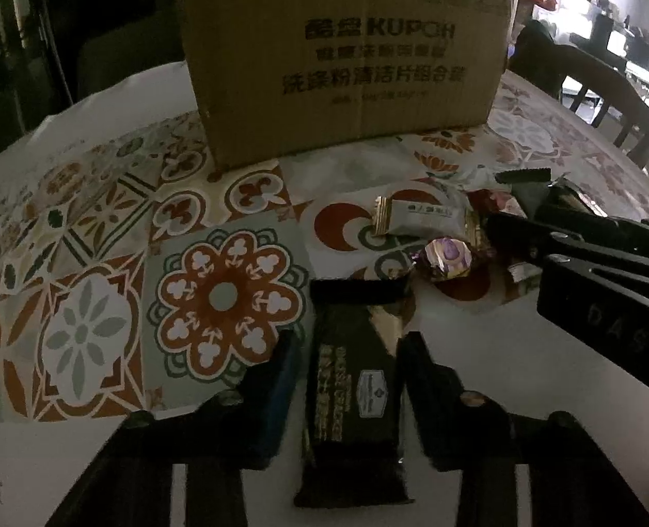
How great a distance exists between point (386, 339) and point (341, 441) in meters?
0.041

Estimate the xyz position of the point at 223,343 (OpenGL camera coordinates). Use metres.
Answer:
(-0.044, -0.035, -0.132)

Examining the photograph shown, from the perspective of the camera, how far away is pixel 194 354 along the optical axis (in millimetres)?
129

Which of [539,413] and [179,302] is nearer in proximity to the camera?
[539,413]

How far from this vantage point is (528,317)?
0.424 ft

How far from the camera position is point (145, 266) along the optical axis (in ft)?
0.526

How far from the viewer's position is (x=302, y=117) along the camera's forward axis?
0.190 meters

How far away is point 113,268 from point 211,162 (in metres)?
0.105

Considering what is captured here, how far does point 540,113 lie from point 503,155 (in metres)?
0.148

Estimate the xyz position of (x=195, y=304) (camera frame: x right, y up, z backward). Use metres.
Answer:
(-0.062, -0.020, -0.144)

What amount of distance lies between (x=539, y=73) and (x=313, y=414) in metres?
0.692

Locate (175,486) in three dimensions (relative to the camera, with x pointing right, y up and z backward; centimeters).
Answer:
(-6.1, -8.7, -9.2)

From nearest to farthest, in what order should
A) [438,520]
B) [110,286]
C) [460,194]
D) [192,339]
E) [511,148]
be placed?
[438,520], [192,339], [110,286], [460,194], [511,148]

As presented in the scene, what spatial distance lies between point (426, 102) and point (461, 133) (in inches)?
1.91

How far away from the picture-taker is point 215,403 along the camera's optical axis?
74 mm

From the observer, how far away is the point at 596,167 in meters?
0.208

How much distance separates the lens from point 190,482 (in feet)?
0.161

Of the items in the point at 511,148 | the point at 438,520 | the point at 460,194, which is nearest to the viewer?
the point at 438,520

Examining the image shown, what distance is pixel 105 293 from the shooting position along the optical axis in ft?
0.494

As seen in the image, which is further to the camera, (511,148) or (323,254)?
(511,148)

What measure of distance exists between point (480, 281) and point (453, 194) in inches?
2.59

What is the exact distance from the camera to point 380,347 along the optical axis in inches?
4.40

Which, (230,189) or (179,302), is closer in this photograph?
(179,302)
